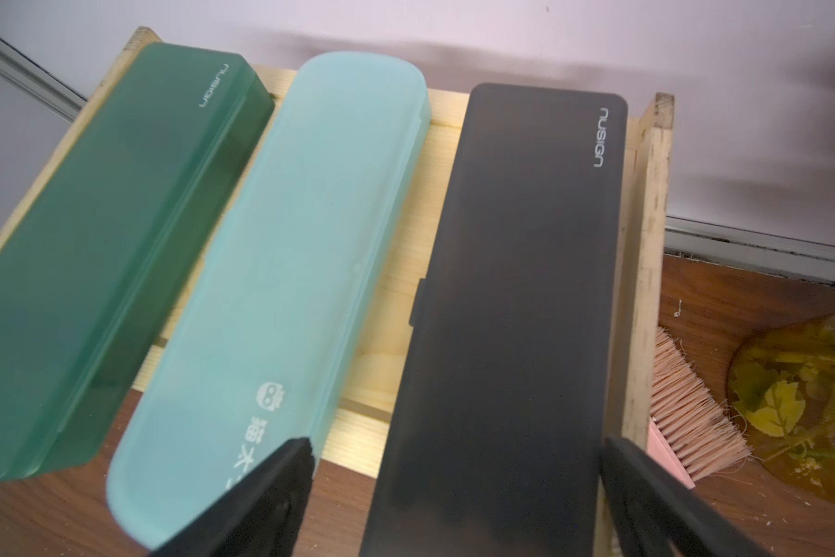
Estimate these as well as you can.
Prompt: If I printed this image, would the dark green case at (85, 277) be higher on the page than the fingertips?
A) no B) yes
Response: B

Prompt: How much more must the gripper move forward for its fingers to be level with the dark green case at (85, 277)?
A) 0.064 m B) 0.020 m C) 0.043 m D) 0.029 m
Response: A

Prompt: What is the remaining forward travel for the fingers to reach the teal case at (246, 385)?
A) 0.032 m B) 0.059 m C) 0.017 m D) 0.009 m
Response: A

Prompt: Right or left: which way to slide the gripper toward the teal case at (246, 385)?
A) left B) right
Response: A

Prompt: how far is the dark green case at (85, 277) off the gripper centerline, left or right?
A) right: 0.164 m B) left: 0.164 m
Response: B

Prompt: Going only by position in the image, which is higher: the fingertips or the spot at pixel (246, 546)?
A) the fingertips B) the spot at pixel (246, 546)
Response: A

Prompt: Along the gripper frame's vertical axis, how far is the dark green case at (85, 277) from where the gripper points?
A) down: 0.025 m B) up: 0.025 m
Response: B

